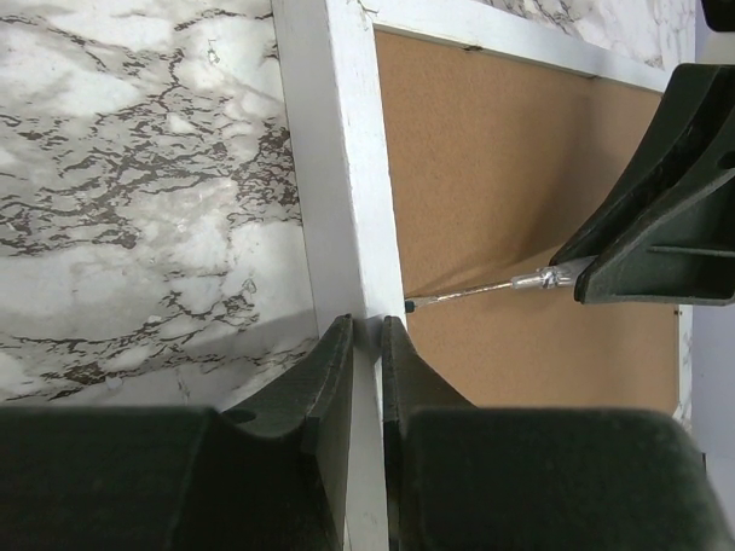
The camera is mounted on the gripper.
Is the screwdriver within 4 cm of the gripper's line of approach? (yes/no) No.
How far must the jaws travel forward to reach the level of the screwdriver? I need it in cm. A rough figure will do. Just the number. 4
